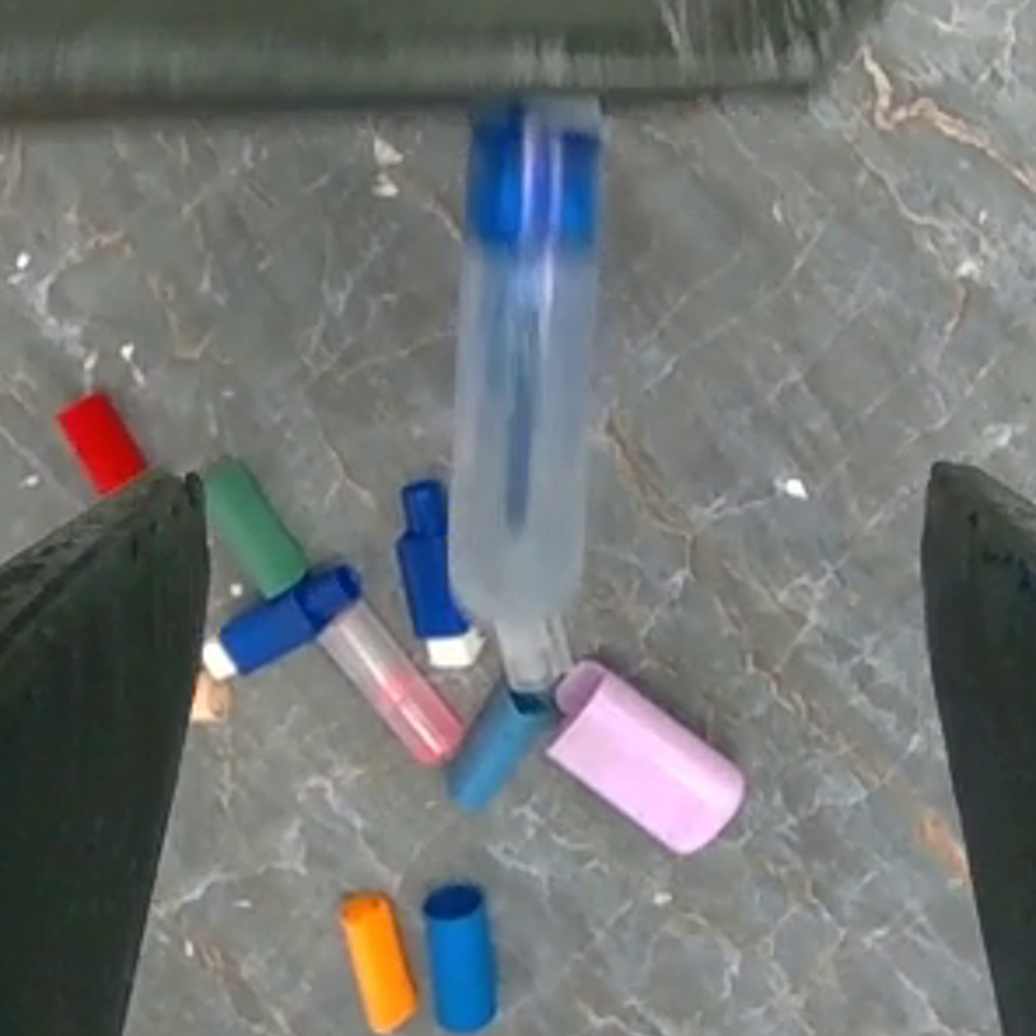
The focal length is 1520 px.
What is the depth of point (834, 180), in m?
0.301
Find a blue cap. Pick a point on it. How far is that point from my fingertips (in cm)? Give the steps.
Where the fingertips would meet: at (559, 506), depth ~ 14.9 cm
Blue cap: at (460, 932), depth ~ 35.0 cm
Ahead = object depth - fingertip depth = 35.0 - 14.9 = 20.1 cm
Right of the fingertips ~ -2.6 cm
Down from the fingertips ~ 12.5 cm
Total distance = sqrt(ahead**2 + right**2 + down**2) = sqrt(20.1**2 + (-2.6)**2 + 12.5**2) = 23.8 cm
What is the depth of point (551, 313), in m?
0.127
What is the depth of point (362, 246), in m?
0.325
